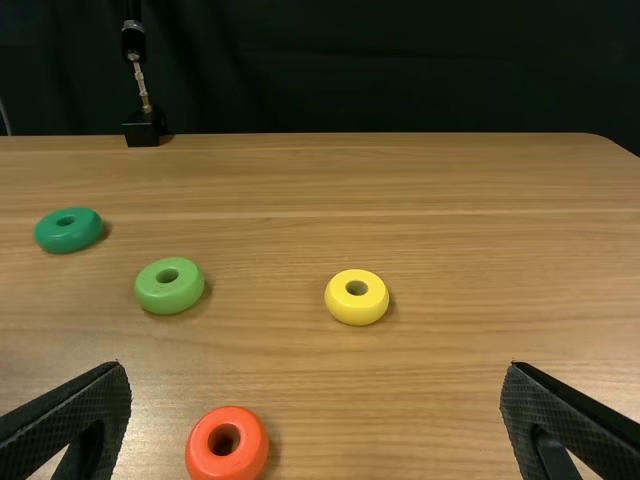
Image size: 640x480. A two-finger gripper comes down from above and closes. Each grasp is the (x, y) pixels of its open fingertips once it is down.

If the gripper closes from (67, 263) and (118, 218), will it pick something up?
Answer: No

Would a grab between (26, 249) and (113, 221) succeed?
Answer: Yes

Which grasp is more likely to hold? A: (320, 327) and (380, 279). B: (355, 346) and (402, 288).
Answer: A

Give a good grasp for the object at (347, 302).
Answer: [[312, 299], [400, 309]]

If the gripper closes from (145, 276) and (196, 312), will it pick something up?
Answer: Yes

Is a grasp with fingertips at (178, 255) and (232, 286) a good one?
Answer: No

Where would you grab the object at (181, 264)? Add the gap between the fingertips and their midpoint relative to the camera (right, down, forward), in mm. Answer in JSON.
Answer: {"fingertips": [[124, 306], [217, 278]], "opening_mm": 74, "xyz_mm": [-114, 41, 315]}

